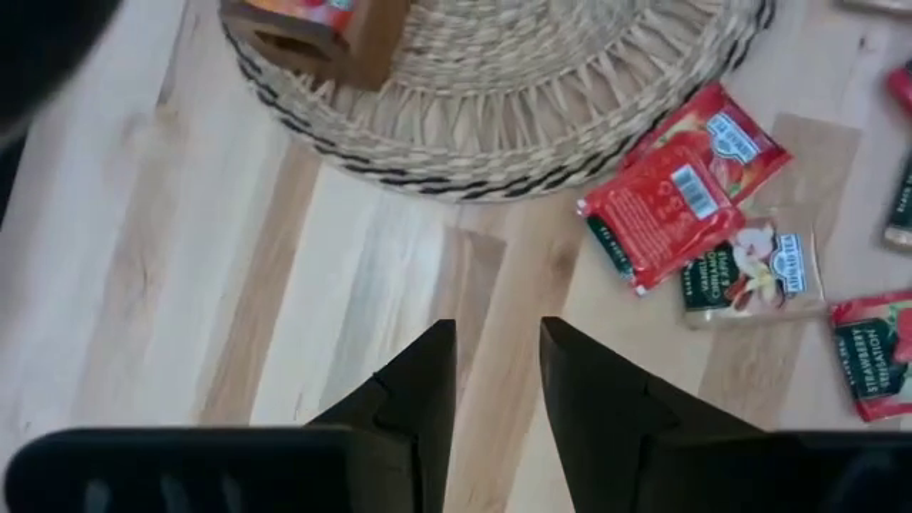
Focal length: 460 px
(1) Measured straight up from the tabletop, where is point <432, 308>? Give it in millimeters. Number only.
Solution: 0
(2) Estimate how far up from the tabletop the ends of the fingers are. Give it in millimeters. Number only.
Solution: 176
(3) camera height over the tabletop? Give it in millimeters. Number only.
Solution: 286
